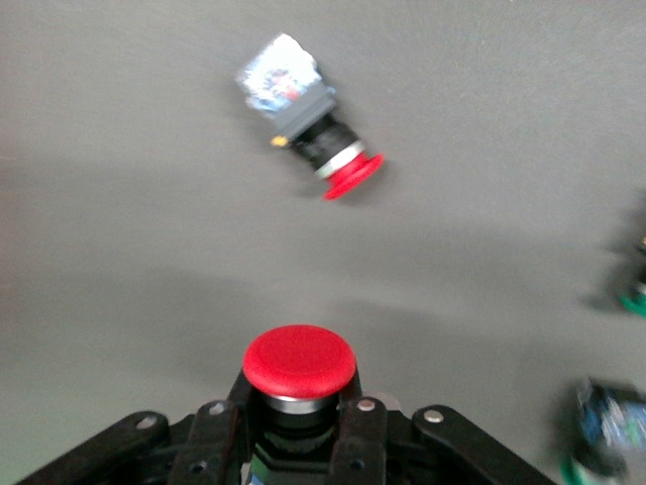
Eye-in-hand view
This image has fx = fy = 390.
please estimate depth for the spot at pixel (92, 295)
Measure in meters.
0.257 m
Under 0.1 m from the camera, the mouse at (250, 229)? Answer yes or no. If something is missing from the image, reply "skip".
skip
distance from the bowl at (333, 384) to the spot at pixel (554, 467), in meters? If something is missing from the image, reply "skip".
skip
